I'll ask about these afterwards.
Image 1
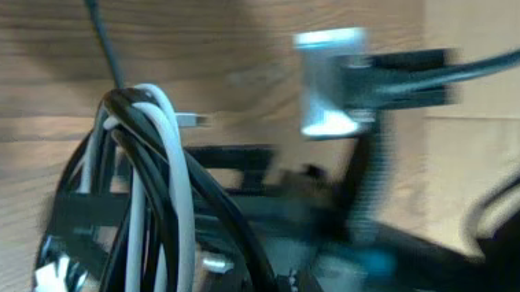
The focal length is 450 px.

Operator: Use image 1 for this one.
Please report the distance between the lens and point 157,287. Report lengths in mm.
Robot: Point 157,287 sits about 117 mm away.
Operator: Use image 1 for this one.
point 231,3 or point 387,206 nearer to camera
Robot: Point 231,3 is closer.
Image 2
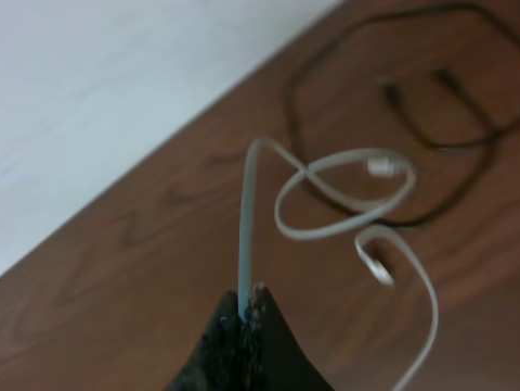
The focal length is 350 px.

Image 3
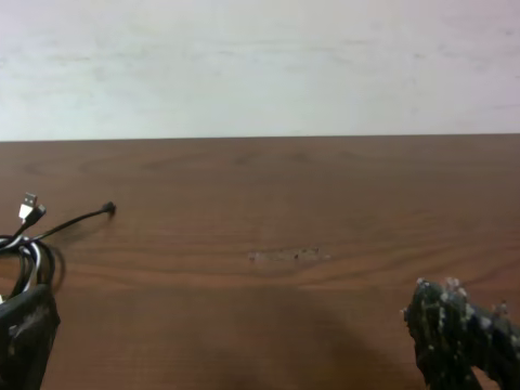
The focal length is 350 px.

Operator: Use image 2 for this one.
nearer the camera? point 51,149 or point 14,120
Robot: It looks like point 14,120 is nearer.
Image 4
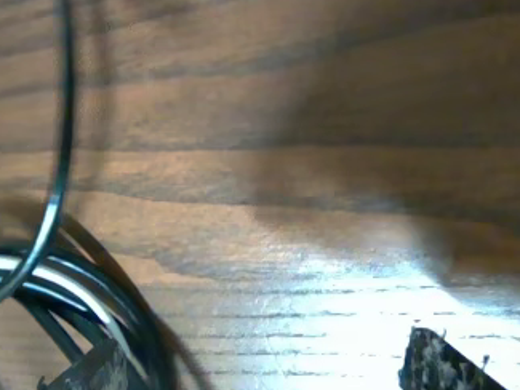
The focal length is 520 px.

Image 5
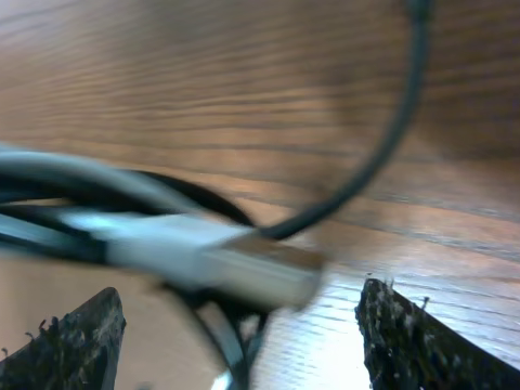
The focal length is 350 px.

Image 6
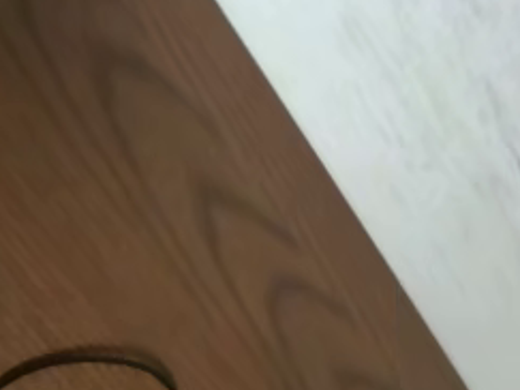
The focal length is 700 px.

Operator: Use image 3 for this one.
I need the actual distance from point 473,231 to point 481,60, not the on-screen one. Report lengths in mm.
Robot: About 324 mm.
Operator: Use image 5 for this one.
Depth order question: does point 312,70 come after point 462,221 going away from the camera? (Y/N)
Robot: Y
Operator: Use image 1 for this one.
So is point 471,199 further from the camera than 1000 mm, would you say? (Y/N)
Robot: N
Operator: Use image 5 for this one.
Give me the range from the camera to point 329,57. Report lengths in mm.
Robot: Around 176 mm.
